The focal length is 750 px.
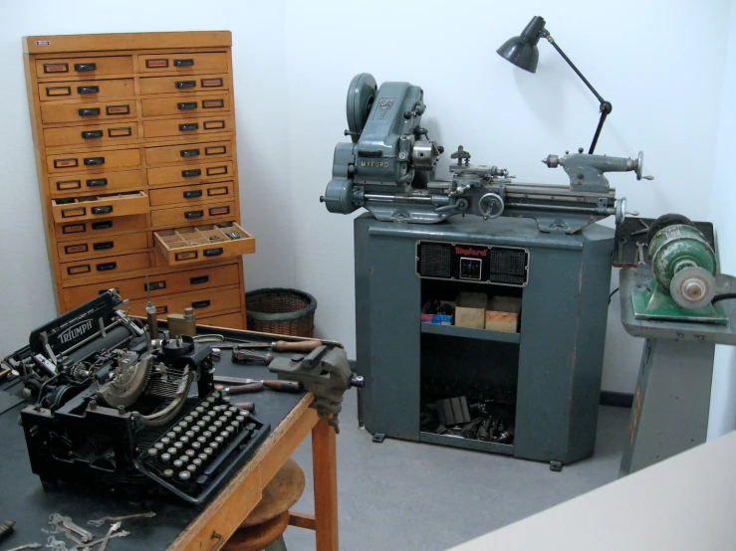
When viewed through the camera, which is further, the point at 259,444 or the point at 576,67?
the point at 576,67

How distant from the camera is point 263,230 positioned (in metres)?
3.82

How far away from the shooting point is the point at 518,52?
9.74ft

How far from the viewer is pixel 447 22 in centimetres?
322

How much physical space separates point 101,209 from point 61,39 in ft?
2.17

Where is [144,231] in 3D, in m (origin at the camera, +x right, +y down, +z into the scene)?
(-0.95, -0.19, 3.21)

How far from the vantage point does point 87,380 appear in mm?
1574

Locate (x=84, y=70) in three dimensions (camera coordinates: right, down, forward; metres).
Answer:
(-1.10, -0.80, 2.93)

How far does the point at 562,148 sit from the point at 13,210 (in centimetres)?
239

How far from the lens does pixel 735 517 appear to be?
0.45 m

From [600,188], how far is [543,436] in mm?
986

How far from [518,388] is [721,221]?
0.96 m

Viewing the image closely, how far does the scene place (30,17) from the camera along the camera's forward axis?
315cm

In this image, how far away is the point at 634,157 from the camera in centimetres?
312

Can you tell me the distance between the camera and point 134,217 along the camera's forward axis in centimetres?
317

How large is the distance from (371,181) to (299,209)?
885 millimetres

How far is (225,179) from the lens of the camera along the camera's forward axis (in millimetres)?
3303

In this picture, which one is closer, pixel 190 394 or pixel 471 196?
pixel 190 394

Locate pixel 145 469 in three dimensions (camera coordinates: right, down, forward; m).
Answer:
(-0.42, 0.37, 1.43)

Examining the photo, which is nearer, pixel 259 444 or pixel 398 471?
pixel 259 444

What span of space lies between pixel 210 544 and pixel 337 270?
238cm
